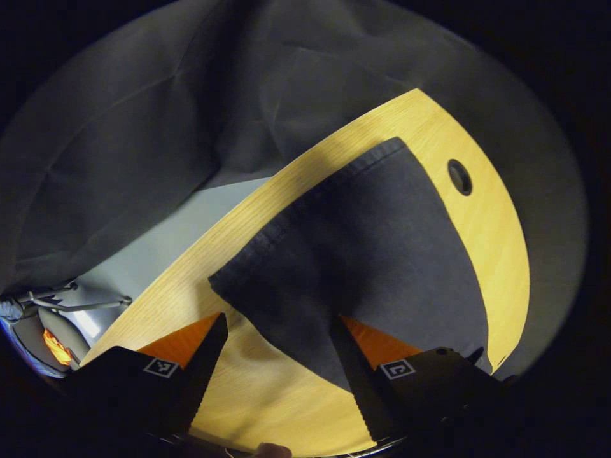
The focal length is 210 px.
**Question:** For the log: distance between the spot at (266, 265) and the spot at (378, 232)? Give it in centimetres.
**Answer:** 9.2

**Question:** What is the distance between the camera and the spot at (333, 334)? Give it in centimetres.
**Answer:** 14.2

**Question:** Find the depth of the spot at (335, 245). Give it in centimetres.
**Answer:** 15.1

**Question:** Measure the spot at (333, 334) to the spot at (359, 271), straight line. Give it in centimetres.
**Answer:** 6.1

